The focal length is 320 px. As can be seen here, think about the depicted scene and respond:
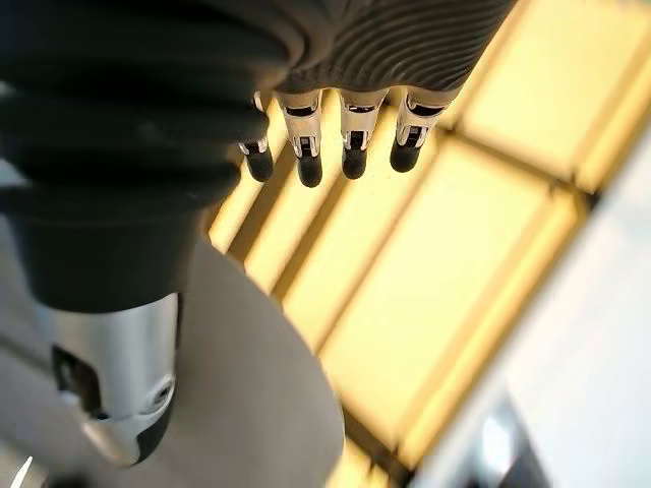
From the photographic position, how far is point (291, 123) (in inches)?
5.78

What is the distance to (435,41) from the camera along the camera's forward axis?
0.242ft

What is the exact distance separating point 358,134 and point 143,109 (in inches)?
4.60

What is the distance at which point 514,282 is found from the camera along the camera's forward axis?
597 mm

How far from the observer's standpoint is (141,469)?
130 mm

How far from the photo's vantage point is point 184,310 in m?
0.110

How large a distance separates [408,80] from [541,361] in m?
0.430

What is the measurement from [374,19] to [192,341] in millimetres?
108

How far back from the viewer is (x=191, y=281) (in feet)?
0.360

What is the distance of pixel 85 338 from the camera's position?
0.239 feet

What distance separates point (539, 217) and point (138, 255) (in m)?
0.701

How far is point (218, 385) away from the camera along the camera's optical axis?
0.400ft

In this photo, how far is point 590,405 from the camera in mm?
275

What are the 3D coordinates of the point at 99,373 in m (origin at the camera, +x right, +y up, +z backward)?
(-0.053, -0.029, -0.083)

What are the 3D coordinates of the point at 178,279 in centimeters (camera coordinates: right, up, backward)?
(-3.4, -0.5, -8.3)

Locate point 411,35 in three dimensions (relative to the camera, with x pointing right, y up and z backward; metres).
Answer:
(0.022, 0.049, -0.071)

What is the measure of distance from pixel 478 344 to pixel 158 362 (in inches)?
24.94

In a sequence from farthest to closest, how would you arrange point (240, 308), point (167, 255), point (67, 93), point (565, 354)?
point (565, 354)
point (240, 308)
point (167, 255)
point (67, 93)

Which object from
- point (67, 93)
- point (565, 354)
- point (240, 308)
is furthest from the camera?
point (565, 354)

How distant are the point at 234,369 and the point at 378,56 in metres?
0.109

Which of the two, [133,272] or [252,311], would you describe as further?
[252,311]

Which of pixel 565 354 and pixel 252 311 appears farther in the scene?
pixel 565 354

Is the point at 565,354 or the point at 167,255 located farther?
the point at 565,354
